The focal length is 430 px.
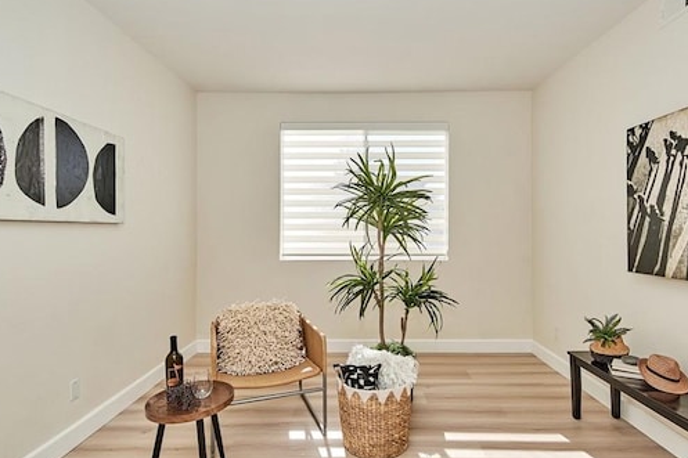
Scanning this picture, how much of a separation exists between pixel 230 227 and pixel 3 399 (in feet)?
8.36

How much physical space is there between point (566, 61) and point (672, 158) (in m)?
1.59

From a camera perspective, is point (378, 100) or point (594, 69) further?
point (378, 100)

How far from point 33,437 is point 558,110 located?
4369mm

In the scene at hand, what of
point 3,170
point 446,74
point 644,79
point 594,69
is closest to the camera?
point 3,170

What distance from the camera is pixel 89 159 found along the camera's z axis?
2712mm

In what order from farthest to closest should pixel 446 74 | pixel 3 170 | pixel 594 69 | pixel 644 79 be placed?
pixel 446 74 > pixel 594 69 > pixel 644 79 > pixel 3 170

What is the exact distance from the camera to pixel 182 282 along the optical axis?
13.4ft

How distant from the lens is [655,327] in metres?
2.51

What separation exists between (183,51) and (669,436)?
4.17m

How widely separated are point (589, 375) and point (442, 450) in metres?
1.56

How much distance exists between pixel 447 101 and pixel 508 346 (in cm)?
257

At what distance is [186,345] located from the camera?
4.19 meters

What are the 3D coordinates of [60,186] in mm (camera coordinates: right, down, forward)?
(-1601, -242, 2458)

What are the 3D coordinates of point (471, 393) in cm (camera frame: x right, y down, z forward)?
(98, 127, 326)

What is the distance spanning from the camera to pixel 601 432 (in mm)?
2613

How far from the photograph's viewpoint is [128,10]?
276cm

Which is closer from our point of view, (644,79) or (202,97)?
(644,79)

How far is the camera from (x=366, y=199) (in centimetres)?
299

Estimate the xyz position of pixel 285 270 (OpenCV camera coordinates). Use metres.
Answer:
(-0.59, 0.43, 4.41)

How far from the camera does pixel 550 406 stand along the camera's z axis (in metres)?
3.01

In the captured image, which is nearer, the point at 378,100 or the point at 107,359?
the point at 107,359

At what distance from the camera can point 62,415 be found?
8.10 feet
